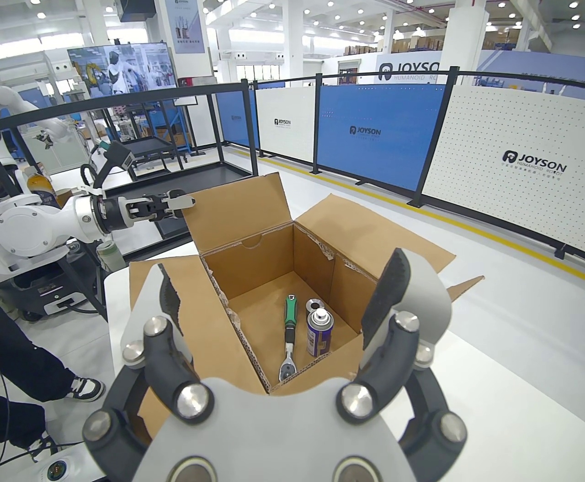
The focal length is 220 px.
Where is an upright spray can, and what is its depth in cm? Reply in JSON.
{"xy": [318, 332], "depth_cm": 35.4}
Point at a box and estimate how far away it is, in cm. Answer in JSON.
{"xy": [241, 214], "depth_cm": 47.7}
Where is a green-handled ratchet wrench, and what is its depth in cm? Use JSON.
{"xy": [288, 333], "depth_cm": 43.2}
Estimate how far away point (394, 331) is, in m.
0.071
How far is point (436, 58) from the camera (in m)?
2.984
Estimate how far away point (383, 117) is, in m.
2.243
